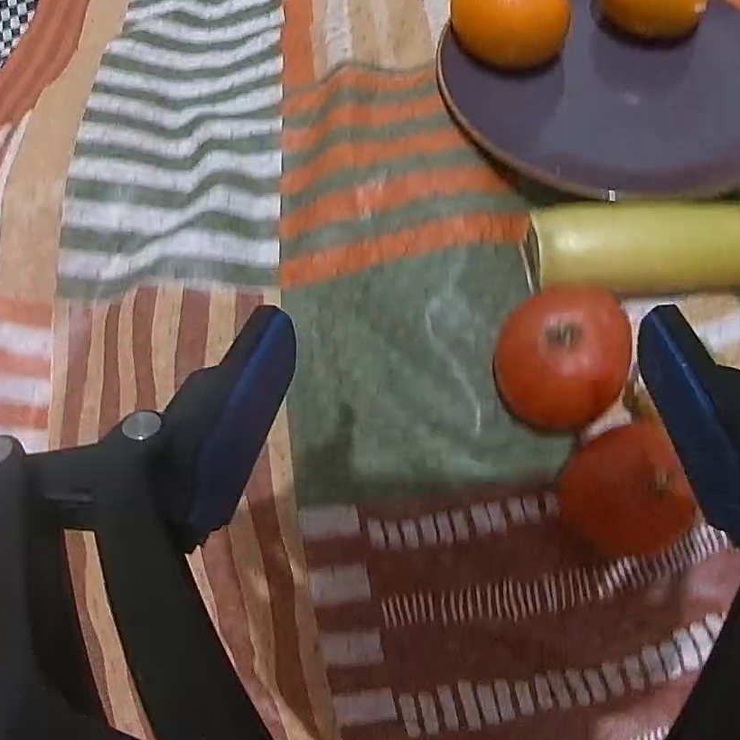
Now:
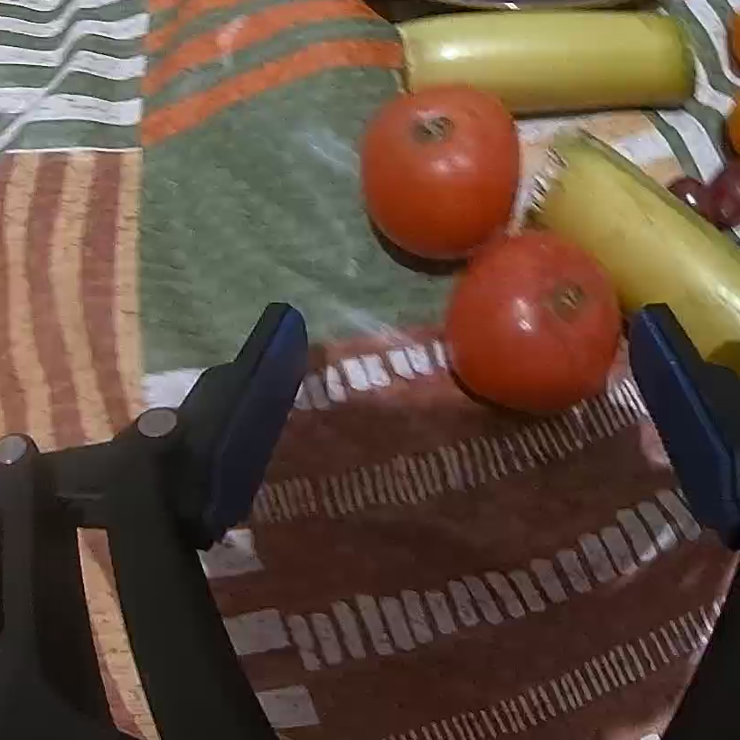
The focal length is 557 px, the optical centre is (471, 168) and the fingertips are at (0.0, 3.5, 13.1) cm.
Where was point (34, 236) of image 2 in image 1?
[180, 370]
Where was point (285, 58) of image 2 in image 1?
[421, 226]
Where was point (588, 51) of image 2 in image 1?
[693, 242]
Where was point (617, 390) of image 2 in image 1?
[687, 540]
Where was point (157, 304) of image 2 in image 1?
[305, 444]
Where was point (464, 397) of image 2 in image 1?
[566, 538]
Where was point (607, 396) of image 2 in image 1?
[678, 543]
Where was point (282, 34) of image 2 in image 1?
[419, 202]
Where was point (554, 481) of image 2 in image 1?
[628, 606]
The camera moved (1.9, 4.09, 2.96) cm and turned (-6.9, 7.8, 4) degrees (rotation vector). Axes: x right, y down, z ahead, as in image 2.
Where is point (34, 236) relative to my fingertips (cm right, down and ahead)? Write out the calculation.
Same point in image 1: (180, 370)
Lens distortion: too large to triangulate
Depth ≈ 14.6 cm
Right of the camera ≈ -14.9 cm
Down from the camera ≈ 2.3 cm
From the fingertips = (right, down, depth) − fingertips = (-14.9, 2.3, 14.6) − (0.0, 3.5, 13.1) = (-14.9, -1.2, 1.5) cm
Between the fingers? no
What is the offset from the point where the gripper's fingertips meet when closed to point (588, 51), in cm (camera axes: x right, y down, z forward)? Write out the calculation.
Same point in image 1: (693, 242)
Lens distortion: too large to triangulate
Depth ≈ 18.7 cm
Right of the camera ≈ 4.1 cm
Down from the camera ≈ -4.1 cm
From the fingertips = (right, down, depth) − fingertips = (4.1, -4.1, 18.7) − (0.0, 3.5, 13.1) = (4.1, -7.6, 5.6) cm
Between the fingers? no
